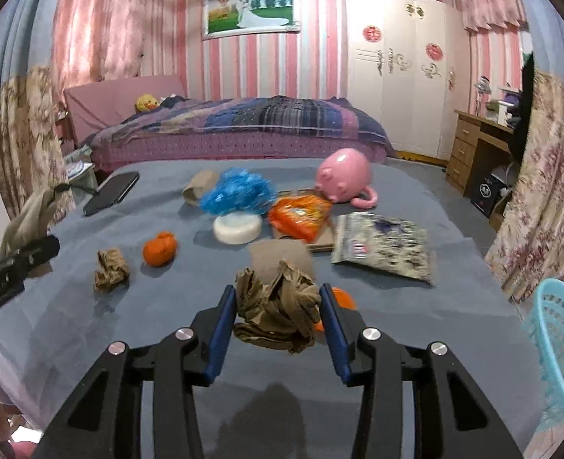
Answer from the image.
### the silver printed packet at (384, 247) further than 39 centimetres from cam
Return a boolean.
False

### From the viewpoint of this shot, is the spot at (413, 147) under 310 centimetres away? Return a boolean.
True

### Distance, the grey-blue table at (409, 314) to the orange ball at (160, 249)? Roughly is fine. Say it as you would aloud.
Twenty-six centimetres

### Is the grey-blue table at (409, 314) set back farther from the camera than the pink pig toy at (344, 180)? Return a boolean.
False

### Depth to the crumpled brown paper ball at (110, 270), please. Roughly is fine. Say it as you would aloud.
Nineteen centimetres

### nearer the camera? the black phone at (111, 192) or the blue plastic bag at (237, 193)
The blue plastic bag

